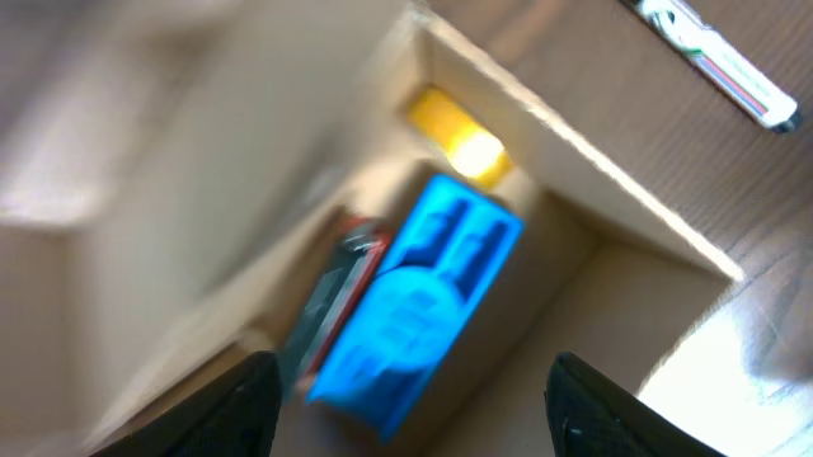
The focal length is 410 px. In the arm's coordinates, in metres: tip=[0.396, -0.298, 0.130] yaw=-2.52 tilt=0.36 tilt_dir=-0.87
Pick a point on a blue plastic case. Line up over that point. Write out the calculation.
Blue plastic case: at (445, 259)
Spot straight below the gripper: (414, 274)
Error right in the image: about 0.016 m
Error up in the image: about 0.007 m
Image right, in the arm's axes = (cos(yaw), sin(yaw)) = (cos(-2.52), sin(-2.52)) = (-0.813, -0.582)
Image up, in the arm's axes = (-sin(yaw), cos(yaw)) = (0.582, -0.813)
Move = error right * image right + error up * image up = 0.016 * (-0.813, -0.582) + 0.007 * (0.582, -0.813) = (-0.009, -0.015) m
Goal = tip + move = (0.396, -0.298) + (-0.009, -0.015) = (0.387, -0.313) m
Length of the move = sqrt((-0.009)^2 + (-0.015)^2) = 0.017 m
Lined up already (within 0.02 m)? 0.017 < 0.02, so yes
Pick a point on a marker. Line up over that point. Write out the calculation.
Marker: at (741, 83)
Spot straight below the gripper: (414, 274)
Error right in the image: about 0.160 m
Error up in the image: about 0.097 m
Image right, in the arm's axes = (cos(yaw), sin(yaw)) = (cos(-2.52), sin(-2.52)) = (-0.813, -0.582)
Image up, in the arm's axes = (-sin(yaw), cos(yaw)) = (0.582, -0.813)
Move = error right * image right + error up * image up = 0.160 * (-0.813, -0.582) + 0.097 * (0.582, -0.813) = (-0.074, -0.172) m
Goal = tip + move = (0.396, -0.298) + (-0.074, -0.172) = (0.322, -0.470) m
Length of the move = sqrt((-0.074)^2 + (-0.172)^2) = 0.187 m
Lined up already (within 0.02 m)? 0.187 >= 0.02, so no
